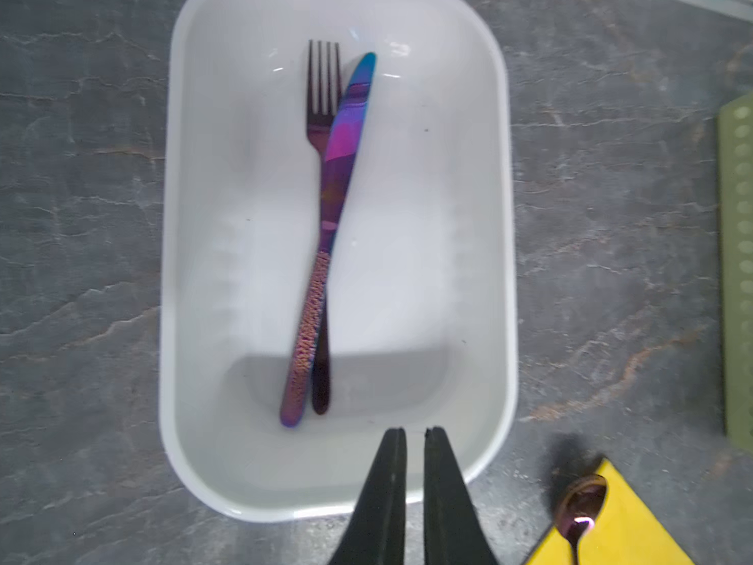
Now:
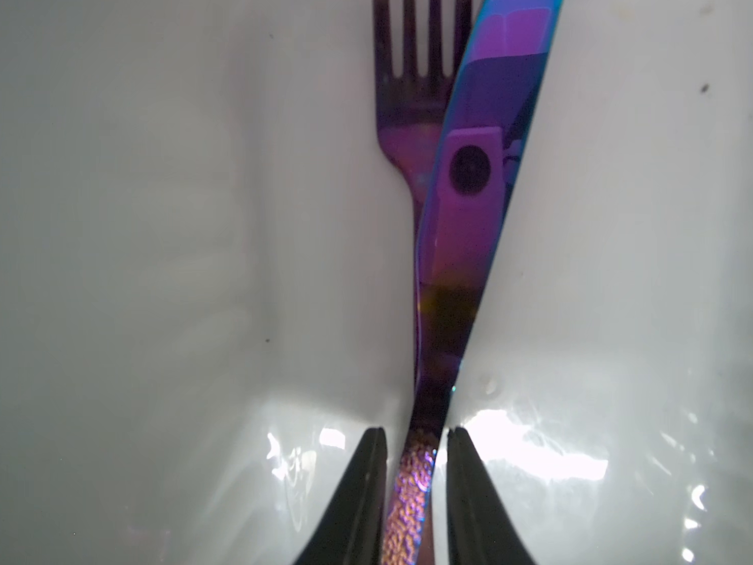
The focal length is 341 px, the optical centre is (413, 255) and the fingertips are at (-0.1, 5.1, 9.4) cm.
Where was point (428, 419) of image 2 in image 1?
[324, 247]
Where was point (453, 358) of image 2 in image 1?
[335, 224]
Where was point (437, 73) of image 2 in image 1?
[330, 114]
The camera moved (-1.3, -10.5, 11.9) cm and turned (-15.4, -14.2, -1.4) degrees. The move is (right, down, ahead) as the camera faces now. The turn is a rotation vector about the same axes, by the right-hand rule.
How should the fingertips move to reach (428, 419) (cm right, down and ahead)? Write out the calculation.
Same point in image 1: (324, 247)
Lens distortion: small
Without the rotation = (324, 247) rotated by (15.4, 14.2, 1.4) degrees = (410, 153)
Parallax in y = 153 - 419 = -266 px
Pixels from centre = 153 - 255 = -102 px
Depth = (focal length × move down - pixels from centre × move ahead) / parallax = (341 × (-10.5) - (-102) × 11.9) / (-266) = (-3580.5 - (-1213.8)) / (-266) = -2366.7 / (-266) = 8.9 cm
Right of the camera ≈ 0.4 cm
Down from the camera ≈ 4.0 cm
From the fingertips = (right, down, depth) - fingertips = (0.4, 4.0, 8.9) - (-0.1, 5.1, 9.4) = (0.5, -1.1, -0.5) cm
Between the fingers? maybe
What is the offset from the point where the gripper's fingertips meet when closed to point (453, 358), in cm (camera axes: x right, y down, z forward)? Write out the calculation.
Same point in image 1: (335, 224)
Lens distortion: small
Without the rotation = (335, 224) rotated by (15.4, 14.2, 1.4) degrees = (421, 128)
Parallax in y = 128 - 358 = -230 px
Pixels from centre = 128 - 255 = -127 px
Depth = (focal length × move down - pixels from centre × move ahead) / parallax = (341 × (-10.5) - (-127) × 11.9) / (-230) = (-3580.5 - (-1511.3)) / (-230) = -2069.2 / (-230) = 9.0 cm
Right of the camera = (x - centre x) × depth / focal length = (453 - 413) × 9.0 / 341 = 1.1 cm
Down from the camera = (y - centre y) × depth / focal length = (358 - 255) × 9.0 / 341 = 2.7 cm
From the fingertips = (right, down, depth) - fingertips = (1.1, 2.7, 9.0) - (-0.1, 5.1, 9.4) = (1.2, -2.4, -0.4) cm
Between the fingers? no
